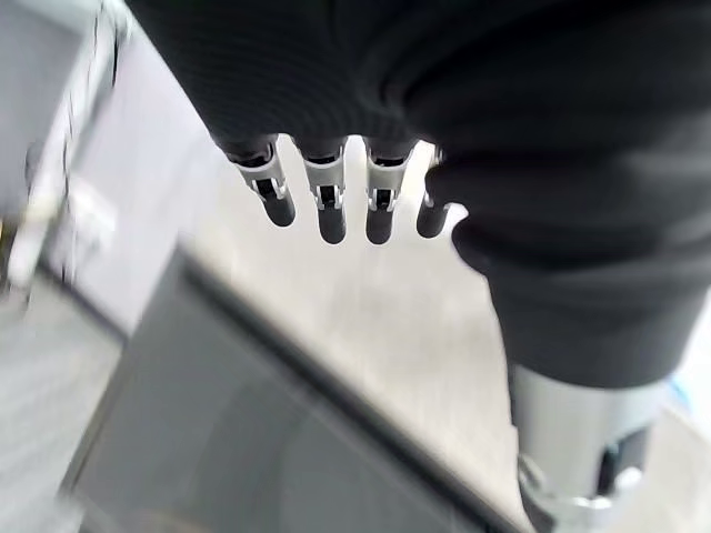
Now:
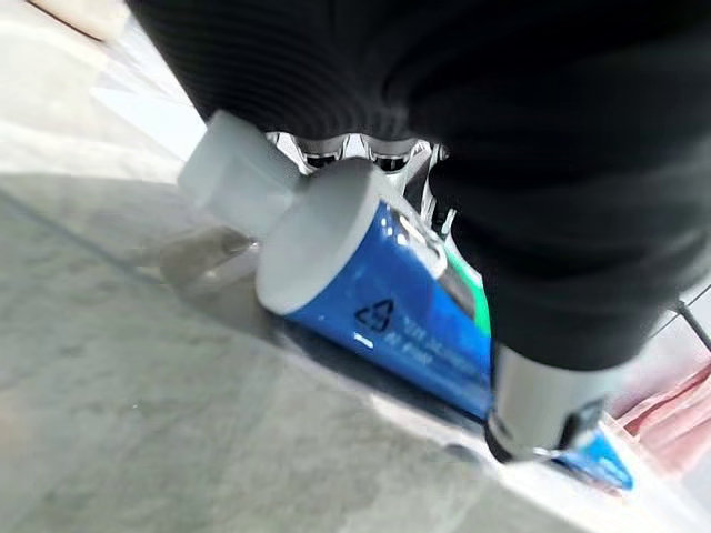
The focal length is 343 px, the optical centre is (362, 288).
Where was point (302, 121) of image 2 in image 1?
on the gripper
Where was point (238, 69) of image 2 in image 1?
on the gripper
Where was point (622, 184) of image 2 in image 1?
on the gripper
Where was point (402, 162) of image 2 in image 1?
on the gripper
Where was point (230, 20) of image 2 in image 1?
on the gripper
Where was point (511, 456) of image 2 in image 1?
on the gripper
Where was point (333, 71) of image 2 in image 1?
on the gripper
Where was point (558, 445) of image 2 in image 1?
on the gripper
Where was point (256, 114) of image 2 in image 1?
on the gripper
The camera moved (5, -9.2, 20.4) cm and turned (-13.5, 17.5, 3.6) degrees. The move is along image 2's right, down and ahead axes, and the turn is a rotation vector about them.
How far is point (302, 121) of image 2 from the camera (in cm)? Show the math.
In image 1: it moves with the camera, so can't triangulate
Depth by eye ≈ 8.9 cm
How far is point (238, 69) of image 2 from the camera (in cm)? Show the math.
In image 1: it moves with the camera, so can't triangulate
Depth by eye ≈ 7.2 cm
